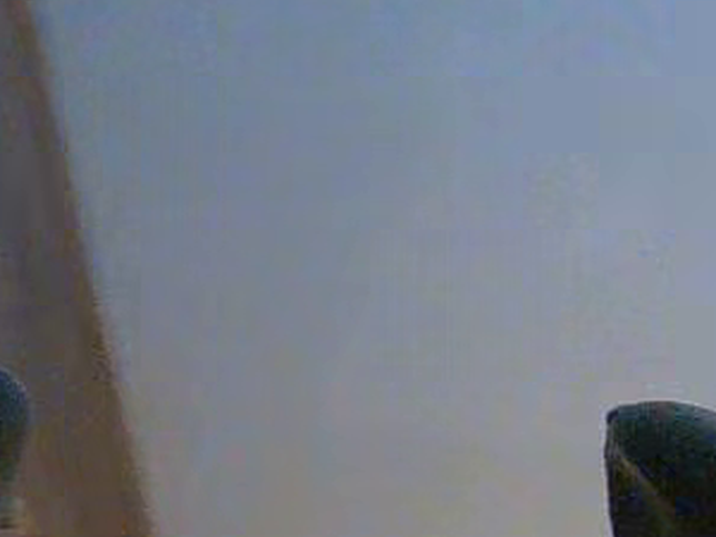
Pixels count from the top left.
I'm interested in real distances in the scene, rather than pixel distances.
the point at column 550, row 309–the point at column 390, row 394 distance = 8.1 centimetres
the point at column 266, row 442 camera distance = 46.2 centimetres
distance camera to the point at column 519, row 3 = 32.8 centimetres
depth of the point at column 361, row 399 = 44.9 centimetres
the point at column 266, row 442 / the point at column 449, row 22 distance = 22.3 centimetres
